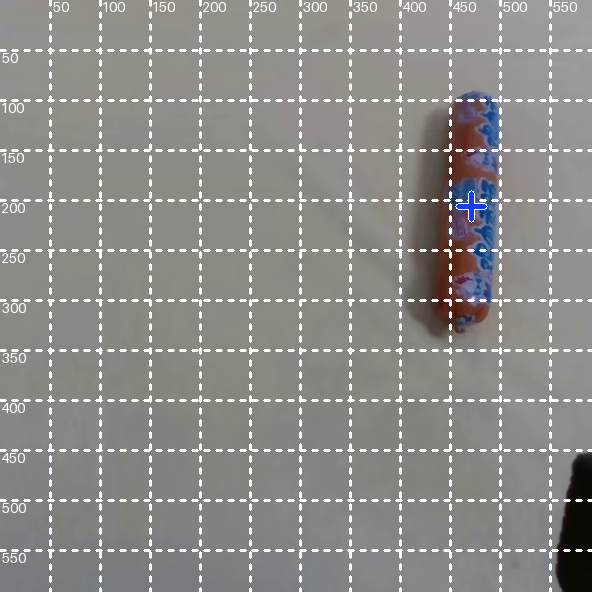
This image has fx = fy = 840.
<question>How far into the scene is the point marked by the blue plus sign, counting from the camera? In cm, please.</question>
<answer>43.6</answer>
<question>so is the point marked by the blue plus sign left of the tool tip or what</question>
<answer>No</answer>
